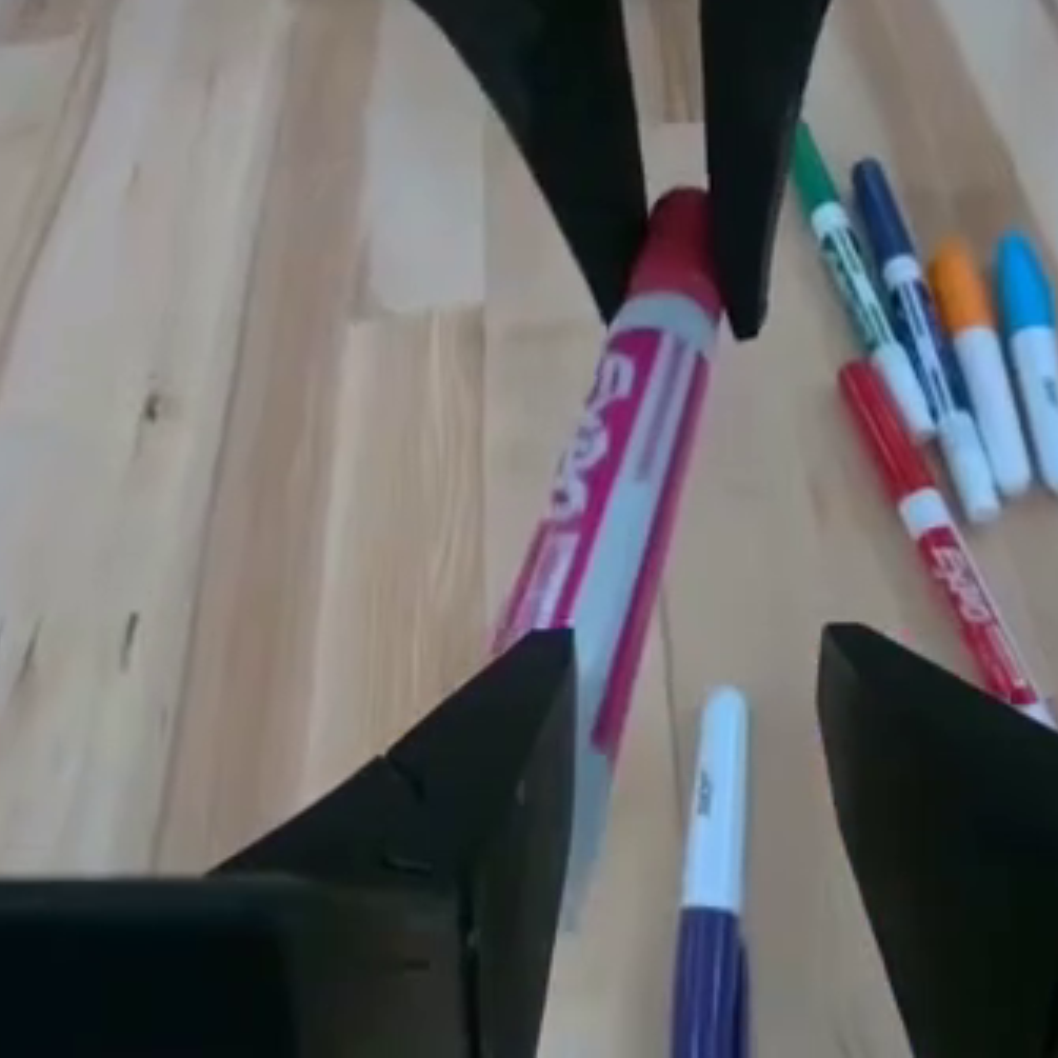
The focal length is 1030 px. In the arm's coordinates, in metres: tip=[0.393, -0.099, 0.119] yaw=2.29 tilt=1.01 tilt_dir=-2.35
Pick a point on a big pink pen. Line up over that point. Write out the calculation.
Big pink pen: pixel (614, 506)
Going straight down, the gripper lands at: (740, 956)
Offset right in the picture ≈ -0.011 m
Offset up in the picture ≈ 0.025 m
Picture right, in the arm's axes = (cos(yaw), sin(yaw)) = (cos(2.29), sin(2.29)) = (-0.659, 0.752)
Picture up, in the arm's axes = (-sin(yaw), cos(yaw)) = (-0.752, -0.659)
Move = offset right · picture right + offset up · picture up = -0.011 · (-0.659, 0.752) + 0.025 · (-0.752, -0.659) = (-0.012, -0.025) m
New position = tip + move = (0.393, -0.099) + (-0.012, -0.025) = (0.381, -0.124) m
Length of the move = √((-0.012)² + (-0.025)²) = 0.028 m
Lined up to begin with (within 0.02 m)? 0.028 ≥ 0.02, so no
